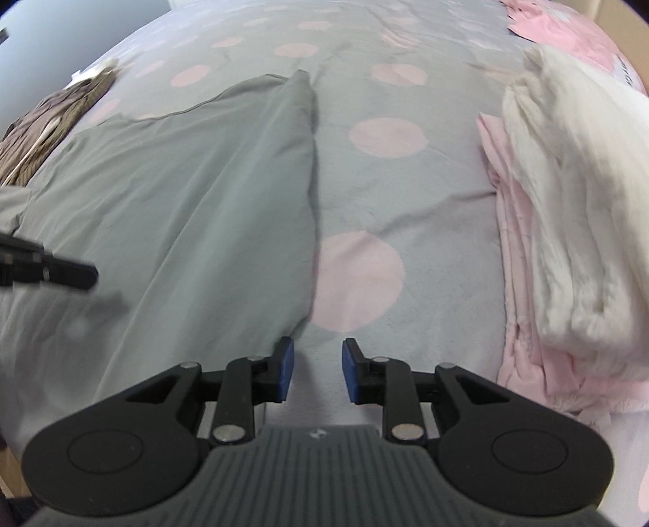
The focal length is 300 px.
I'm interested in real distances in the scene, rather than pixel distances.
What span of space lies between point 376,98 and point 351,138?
3.24 inches

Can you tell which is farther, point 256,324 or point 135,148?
point 135,148

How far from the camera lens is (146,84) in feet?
1.332

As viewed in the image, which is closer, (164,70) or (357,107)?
(357,107)

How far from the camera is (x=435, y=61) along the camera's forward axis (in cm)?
33.2

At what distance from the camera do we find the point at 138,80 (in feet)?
1.404

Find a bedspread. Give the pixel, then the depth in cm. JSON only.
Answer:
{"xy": [381, 134], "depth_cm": 25.5}

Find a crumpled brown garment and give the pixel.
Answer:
(53, 118)

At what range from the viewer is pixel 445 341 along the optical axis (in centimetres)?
16.6

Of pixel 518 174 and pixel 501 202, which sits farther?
pixel 501 202

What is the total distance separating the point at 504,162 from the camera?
182 mm

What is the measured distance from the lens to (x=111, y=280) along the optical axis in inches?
8.27

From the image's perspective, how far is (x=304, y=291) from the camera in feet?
0.625

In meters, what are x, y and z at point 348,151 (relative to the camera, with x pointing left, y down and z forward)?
(-0.024, -0.106, 0.247)

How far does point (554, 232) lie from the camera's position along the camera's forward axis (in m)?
0.117

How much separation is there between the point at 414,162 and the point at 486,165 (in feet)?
0.224

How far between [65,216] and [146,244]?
0.164 meters

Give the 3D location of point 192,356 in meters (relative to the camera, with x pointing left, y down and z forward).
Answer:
(0.081, 0.052, 0.176)

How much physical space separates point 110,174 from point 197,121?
0.395ft
